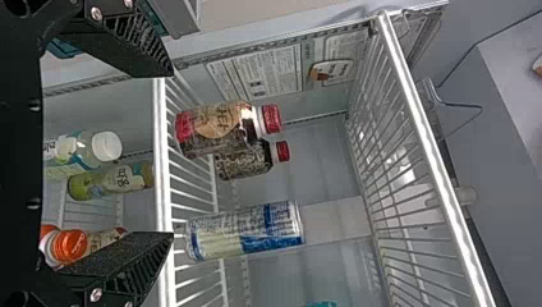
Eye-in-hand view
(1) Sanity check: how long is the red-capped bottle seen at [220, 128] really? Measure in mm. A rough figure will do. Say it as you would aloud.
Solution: One hundred twenty-six millimetres
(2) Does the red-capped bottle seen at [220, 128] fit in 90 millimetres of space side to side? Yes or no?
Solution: Yes
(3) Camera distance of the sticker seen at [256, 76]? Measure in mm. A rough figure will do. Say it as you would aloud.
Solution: Four hundred forty-nine millimetres
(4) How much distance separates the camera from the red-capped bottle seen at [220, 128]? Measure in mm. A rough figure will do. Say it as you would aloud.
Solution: Three hundred twenty-nine millimetres
